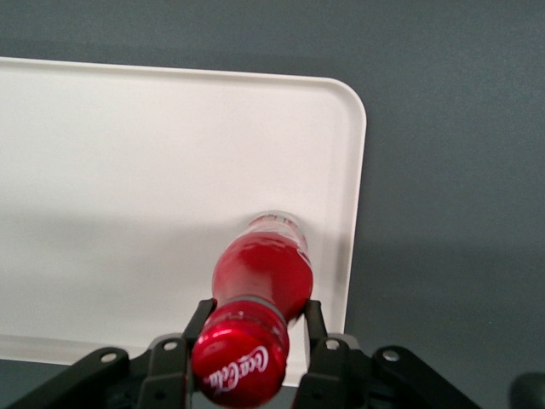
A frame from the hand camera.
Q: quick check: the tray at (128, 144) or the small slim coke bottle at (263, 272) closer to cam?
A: Going with the small slim coke bottle.
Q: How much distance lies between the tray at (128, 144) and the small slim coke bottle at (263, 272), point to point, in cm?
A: Close to 19.8 cm.
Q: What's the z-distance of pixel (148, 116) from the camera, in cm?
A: Approximately 27.4 cm.
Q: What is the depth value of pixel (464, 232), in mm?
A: Pixel (464, 232) sits about 282 mm away.
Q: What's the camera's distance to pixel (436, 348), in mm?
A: Looks like 298 mm.
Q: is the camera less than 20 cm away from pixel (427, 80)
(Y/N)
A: N
